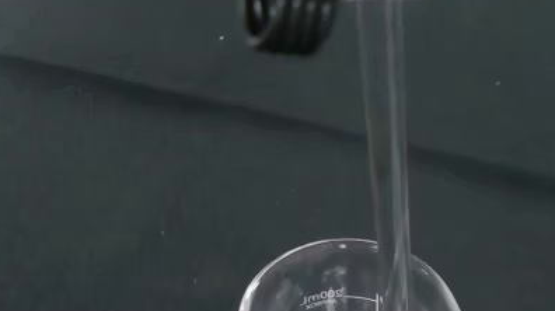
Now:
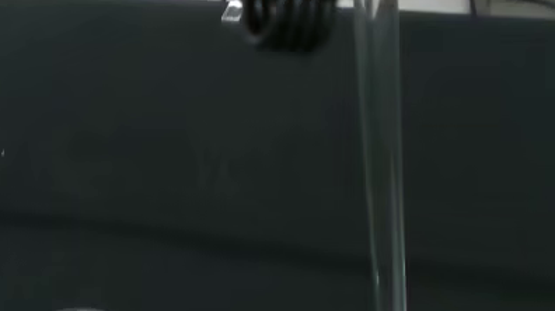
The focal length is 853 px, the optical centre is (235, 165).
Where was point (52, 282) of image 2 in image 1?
[281, 197]
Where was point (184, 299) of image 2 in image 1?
[451, 239]
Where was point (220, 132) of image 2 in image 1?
[490, 36]
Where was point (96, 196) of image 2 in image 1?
[333, 99]
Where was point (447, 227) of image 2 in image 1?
out of view
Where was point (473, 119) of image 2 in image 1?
out of view
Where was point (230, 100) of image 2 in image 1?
out of view
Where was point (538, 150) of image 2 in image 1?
out of view
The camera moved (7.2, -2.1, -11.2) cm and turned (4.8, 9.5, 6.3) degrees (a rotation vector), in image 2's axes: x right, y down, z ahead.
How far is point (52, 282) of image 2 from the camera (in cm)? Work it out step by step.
Same point in image 1: (281, 197)
Lens distortion: small
Without the rotation = (281, 197) rotated by (-4.8, -9.5, -6.3) degrees = (146, 272)
Disparity in x = 146 - 52 = 94 px
Pixels from centre = 146 - 235 = -89 px
Depth = (focal length · move right - pixels from centre · move ahead) / disparity = (853 · 7.2 - (-89) · (-11.2)) / 94 = (6141.6 - 996.8) / 94 = 5144.8 / 94 = 54.7 cm
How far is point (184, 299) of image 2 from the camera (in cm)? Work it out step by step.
Same point in image 1: (451, 239)
Lens distortion: small
Without the rotation = (451, 239) rotated by (-4.8, -9.5, -6.3) degrees = (317, 292)
Disparity in x = 317 - 184 = 133 px
Pixels from centre = 317 - 235 = 82 px
Depth = (focal length · move right - pixels from centre · move ahead) / disparity = (853 · 7.2 - 82 · (-11.2)) / 133 = (6141.6 - (-918.4)) / 133 = 7060 / 133 = 53.1 cm
